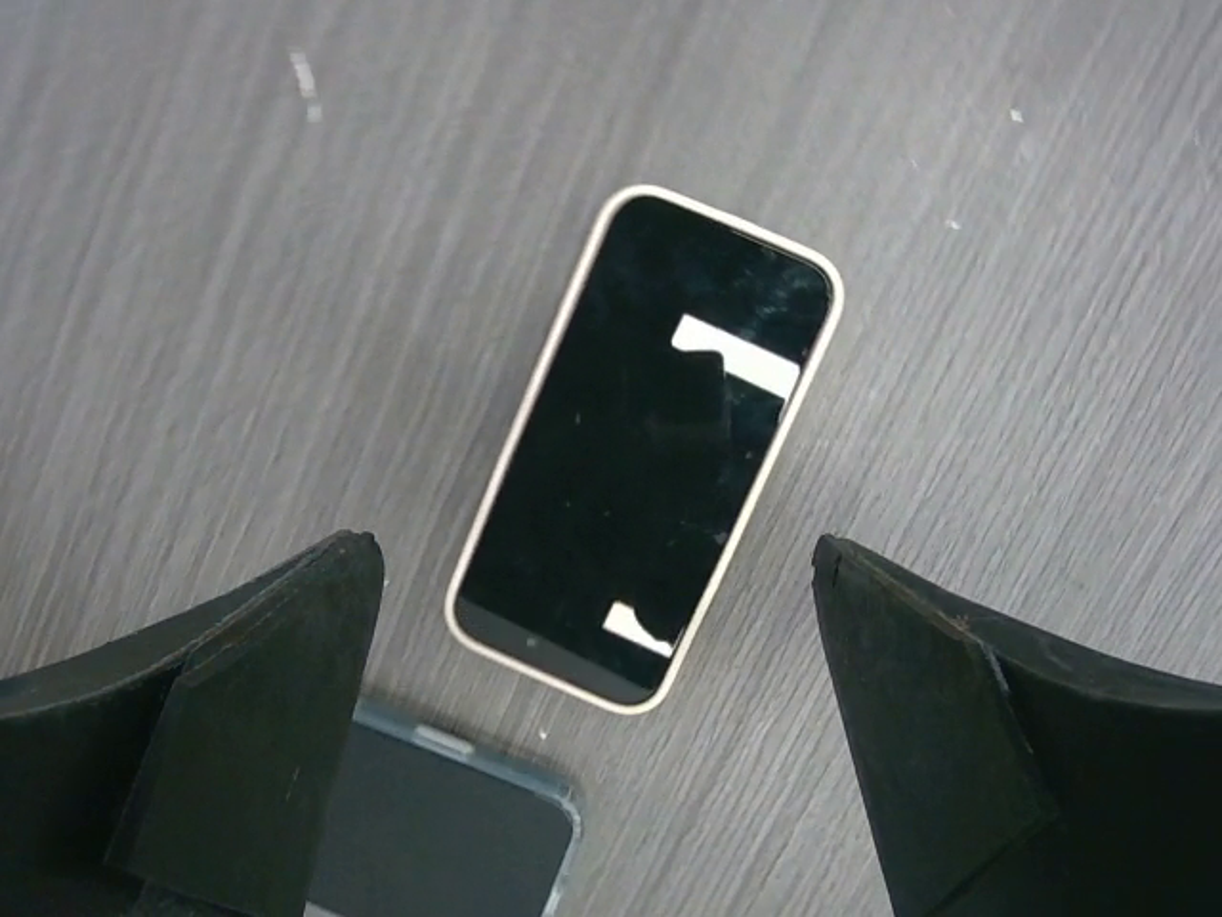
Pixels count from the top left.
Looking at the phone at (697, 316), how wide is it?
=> 7.5 centimeters
